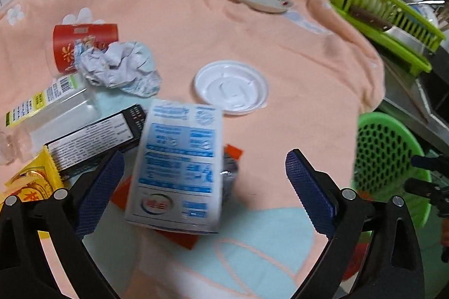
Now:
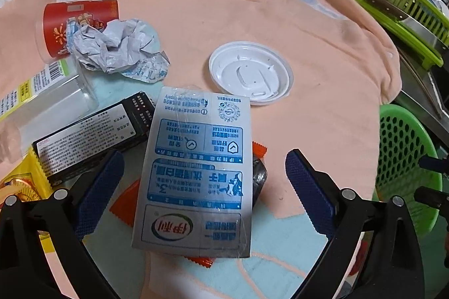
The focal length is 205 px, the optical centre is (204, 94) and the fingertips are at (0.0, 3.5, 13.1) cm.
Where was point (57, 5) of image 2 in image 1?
[64, 27]
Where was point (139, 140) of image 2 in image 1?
[136, 143]
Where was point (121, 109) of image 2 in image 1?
[121, 118]
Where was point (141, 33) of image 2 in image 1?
[138, 55]
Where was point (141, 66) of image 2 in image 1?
[138, 83]
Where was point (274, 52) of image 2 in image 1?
[255, 69]
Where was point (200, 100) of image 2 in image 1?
[182, 108]
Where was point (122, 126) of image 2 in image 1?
[122, 131]
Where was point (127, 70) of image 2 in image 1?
[126, 85]
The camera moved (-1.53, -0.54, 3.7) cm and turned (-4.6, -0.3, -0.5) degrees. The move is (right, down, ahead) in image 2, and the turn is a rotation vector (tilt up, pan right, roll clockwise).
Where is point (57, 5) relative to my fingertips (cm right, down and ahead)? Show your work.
In image 1: (64, 27)
Lens distortion: too large to triangulate
Depth by eye ≈ 19.4 cm
Right of the camera ≈ -19.0 cm
Down from the camera ≈ -11.4 cm
Offset = (right, down, depth) - fingertips = (-19.0, -11.4, 19.4) - (0.0, 3.5, 13.1) = (-19.0, -14.9, 6.3) cm
Between the fingers? no
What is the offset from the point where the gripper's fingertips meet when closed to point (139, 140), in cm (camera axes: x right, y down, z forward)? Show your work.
In image 1: (136, 143)
Lens distortion: small
Without the rotation = (136, 143) rotated by (4.6, 0.3, 0.5) degrees = (138, 125)
Disparity in y = 125 - 140 = -15 px
Pixels from centre = 125 - 94 = 31 px
Depth = (focal length × move down - pixels from centre × move ahead) / disparity = (205 × (-0.54) - 31 × 3.7) / (-15) = (-110.7 - 114.7) / (-15) = -225.4 / (-15) = 15.0 cm
Right of the camera ≈ -5.1 cm
Down from the camera ≈ 3.6 cm
Offset = (right, down, depth) - fingertips = (-5.1, 3.6, 15.0) - (0.0, 3.5, 13.1) = (-5.1, 0.1, 1.9) cm
Between the fingers? no
